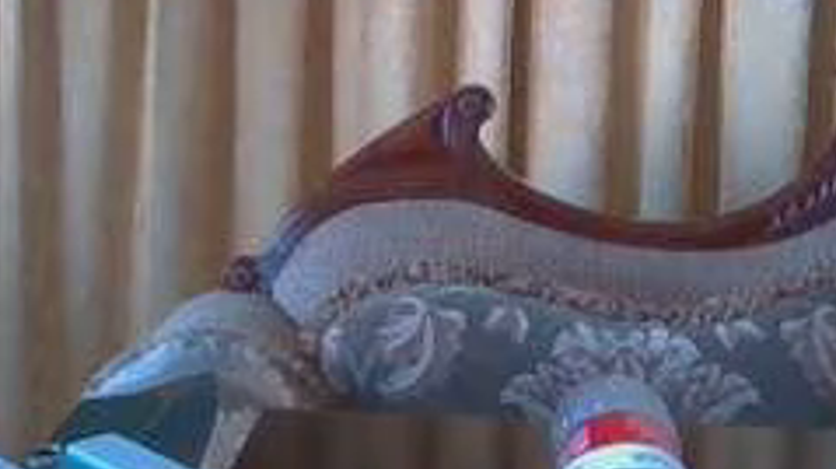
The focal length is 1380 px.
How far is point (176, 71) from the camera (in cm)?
254.0
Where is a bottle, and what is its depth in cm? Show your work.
Pixel: (617, 446)
Endpoints: (554, 446), (680, 446)
Size in the image = 680 - 554 = 126 px
Physical size ≈ 5.9 cm
Depth = focal length · physical size / size in the image = 1380 · 5.9 / 126 = 64.6 cm
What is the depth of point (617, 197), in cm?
249.8
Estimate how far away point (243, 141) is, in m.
2.55
